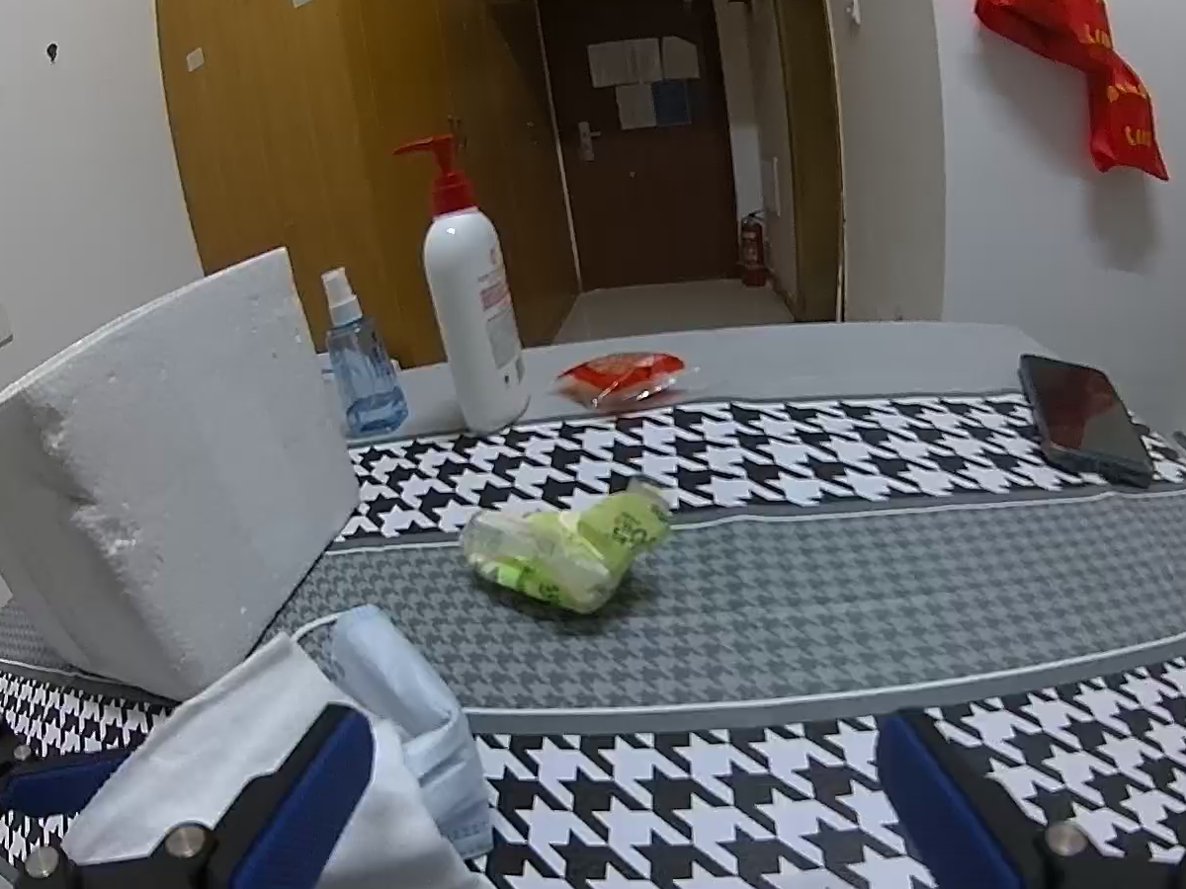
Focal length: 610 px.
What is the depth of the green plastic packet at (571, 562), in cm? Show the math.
Real size ≈ 4.0 cm
Opposite edges: (562, 512), (581, 613)
Size in the image = √((581 - 562)² + (613 - 512)²) = 103 px
Depth = focal length × real size / size in the image = 610 × 4.0 / 103 = 23.7 cm
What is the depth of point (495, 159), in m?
2.060
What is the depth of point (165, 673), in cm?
20.4
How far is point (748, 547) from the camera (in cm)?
26.2
